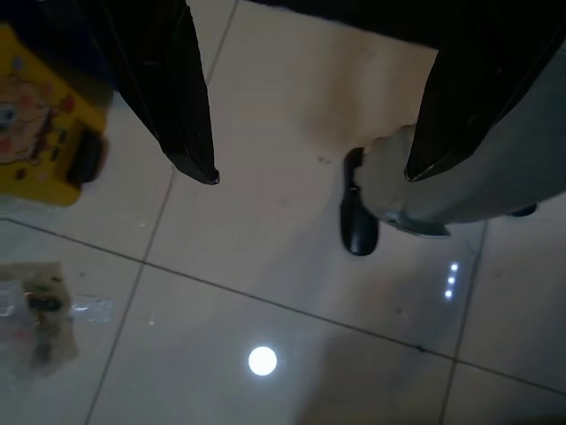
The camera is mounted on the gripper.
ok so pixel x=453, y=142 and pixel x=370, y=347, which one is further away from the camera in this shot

pixel x=370, y=347

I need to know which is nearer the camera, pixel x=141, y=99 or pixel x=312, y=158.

pixel x=141, y=99

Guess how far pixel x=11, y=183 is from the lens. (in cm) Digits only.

47.7

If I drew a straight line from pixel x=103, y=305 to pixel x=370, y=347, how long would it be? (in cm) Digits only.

45.8

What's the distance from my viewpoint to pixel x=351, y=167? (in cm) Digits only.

59.5

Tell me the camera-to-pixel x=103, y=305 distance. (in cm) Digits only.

61.1

